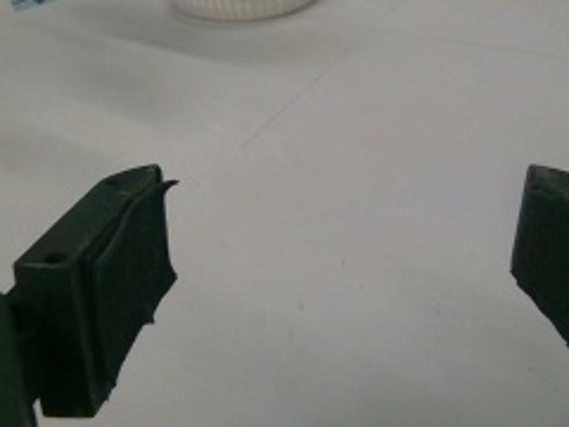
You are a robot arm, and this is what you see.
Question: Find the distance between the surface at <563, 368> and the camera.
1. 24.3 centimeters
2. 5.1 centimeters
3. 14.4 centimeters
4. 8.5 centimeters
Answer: 3. 14.4 centimeters

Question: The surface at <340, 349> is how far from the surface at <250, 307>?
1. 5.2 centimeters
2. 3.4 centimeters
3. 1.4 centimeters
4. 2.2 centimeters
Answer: 2. 3.4 centimeters

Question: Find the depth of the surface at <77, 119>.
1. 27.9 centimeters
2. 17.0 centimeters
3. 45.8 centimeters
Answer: 1. 27.9 centimeters

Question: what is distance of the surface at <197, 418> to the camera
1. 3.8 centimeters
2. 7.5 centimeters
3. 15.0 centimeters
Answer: 3. 15.0 centimeters

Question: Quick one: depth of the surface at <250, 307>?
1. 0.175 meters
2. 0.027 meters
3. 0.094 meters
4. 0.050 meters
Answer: 1. 0.175 meters

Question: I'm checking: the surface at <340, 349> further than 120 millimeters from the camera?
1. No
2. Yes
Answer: 2. Yes

